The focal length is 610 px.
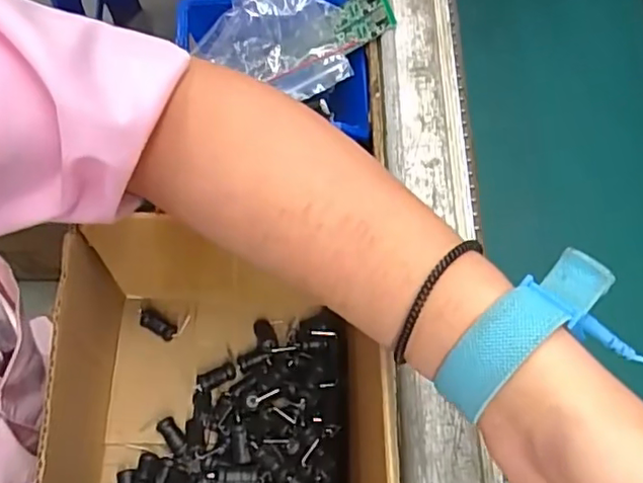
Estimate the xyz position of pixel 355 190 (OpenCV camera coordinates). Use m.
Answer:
(0.014, -0.020, 0.237)

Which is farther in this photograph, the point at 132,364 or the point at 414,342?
the point at 132,364

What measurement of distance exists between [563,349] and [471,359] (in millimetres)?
31

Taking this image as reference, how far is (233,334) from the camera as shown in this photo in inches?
15.37

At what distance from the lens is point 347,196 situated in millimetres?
236

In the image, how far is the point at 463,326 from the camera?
21.6 cm

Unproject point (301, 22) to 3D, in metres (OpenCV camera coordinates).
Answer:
(-0.014, -0.153, 0.422)

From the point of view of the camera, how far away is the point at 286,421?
1.149 ft

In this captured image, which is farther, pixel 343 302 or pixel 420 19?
pixel 420 19

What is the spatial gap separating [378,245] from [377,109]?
0.647 feet

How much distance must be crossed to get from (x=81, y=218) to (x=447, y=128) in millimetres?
232

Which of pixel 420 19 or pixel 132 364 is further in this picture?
pixel 420 19

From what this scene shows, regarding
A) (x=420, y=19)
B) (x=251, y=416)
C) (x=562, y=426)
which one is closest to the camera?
(x=562, y=426)

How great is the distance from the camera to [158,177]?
0.835 feet

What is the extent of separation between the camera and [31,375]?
0.974 ft

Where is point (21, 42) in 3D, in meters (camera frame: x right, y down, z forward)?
(-0.107, -0.072, 0.218)

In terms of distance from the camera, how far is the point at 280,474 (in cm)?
34.4

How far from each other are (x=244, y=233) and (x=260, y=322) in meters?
0.157

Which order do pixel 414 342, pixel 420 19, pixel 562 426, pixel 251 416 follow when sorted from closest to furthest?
1. pixel 562 426
2. pixel 414 342
3. pixel 251 416
4. pixel 420 19

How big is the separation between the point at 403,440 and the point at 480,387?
0.391 feet

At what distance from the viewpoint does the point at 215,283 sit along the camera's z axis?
1.091 feet

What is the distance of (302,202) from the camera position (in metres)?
0.234

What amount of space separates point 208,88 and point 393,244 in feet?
0.332
